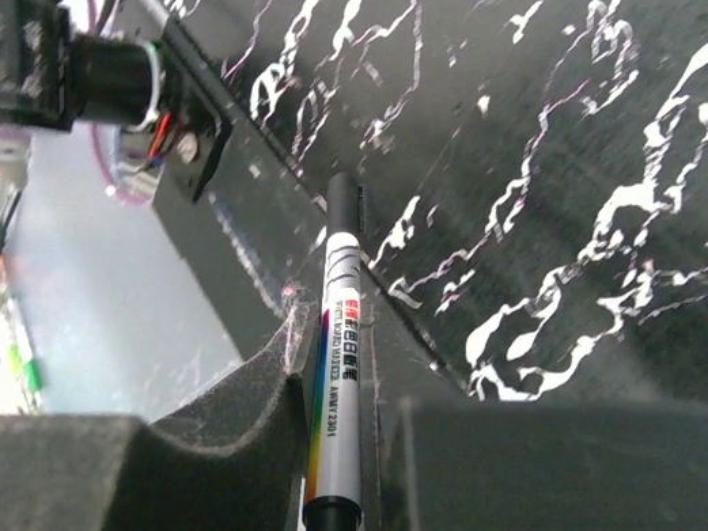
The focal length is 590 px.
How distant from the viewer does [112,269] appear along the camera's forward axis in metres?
0.537

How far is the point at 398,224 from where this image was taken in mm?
277

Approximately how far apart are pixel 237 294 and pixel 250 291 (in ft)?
0.050

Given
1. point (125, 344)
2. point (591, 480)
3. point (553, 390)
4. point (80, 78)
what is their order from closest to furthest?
point (591, 480) → point (553, 390) → point (80, 78) → point (125, 344)

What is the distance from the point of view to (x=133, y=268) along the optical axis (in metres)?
0.500

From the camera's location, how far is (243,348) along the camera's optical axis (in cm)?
38.0

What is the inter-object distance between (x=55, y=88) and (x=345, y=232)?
27.6cm

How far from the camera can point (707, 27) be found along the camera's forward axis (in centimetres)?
17.7

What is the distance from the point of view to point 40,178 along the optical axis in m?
0.681

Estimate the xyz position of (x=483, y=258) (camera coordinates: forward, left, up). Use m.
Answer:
(0.244, -0.054, 0.003)

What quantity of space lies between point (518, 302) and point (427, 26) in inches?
5.03

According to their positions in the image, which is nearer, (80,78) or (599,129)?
(599,129)

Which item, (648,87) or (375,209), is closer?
(648,87)

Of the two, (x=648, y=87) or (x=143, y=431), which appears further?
(x=648, y=87)

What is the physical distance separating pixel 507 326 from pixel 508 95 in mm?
92

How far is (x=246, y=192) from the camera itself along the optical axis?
37.5 centimetres

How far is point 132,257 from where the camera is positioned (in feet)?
1.648

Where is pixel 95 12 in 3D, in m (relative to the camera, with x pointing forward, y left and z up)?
(0.506, 0.223, 0.219)

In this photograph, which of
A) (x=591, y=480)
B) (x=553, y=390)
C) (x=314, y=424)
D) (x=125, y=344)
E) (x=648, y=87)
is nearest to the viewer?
(x=591, y=480)

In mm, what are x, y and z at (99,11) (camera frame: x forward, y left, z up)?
(502, 218, 218)

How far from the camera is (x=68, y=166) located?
61.0cm

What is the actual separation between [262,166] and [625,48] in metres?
0.223

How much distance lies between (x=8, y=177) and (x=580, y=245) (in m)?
0.748
